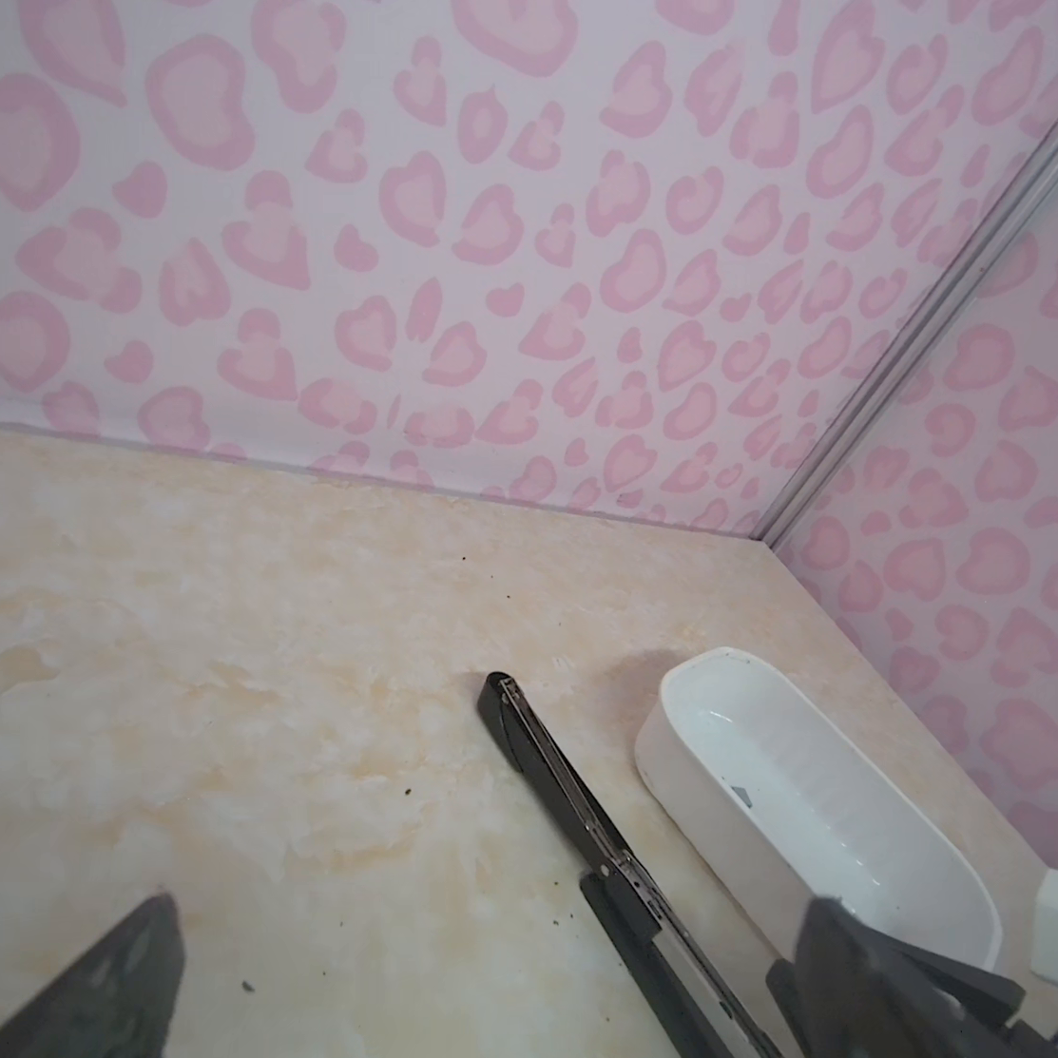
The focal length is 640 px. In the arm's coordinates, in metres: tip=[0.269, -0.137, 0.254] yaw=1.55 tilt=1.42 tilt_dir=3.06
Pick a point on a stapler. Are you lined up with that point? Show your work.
Stapler: pixel (581, 790)
Spot straight below the gripper: below the picture
Offset right in the picture ≈ 0.163 m
Offset up in the picture ≈ 0.211 m
Picture right, in the arm's axes = (cos(yaw), sin(yaw)) = (cos(1.55), sin(1.55)) = (0.021, 1.000)
Picture up, in the arm's axes = (-sin(yaw), cos(yaw)) = (-1.000, 0.021)
Move = offset right × picture right + offset up × picture up = 0.163 × (0.021, 1.000) + 0.211 × (-1.000, 0.021) = (-0.208, 0.167) m
Target = tip + move = (0.269, -0.137) + (-0.208, 0.167) = (0.061, 0.030) m
Length of the move = √((-0.208)² + 0.167²) = 0.267 m
Lined up (within 0.02 m)? 0.267 ≥ 0.02, so no
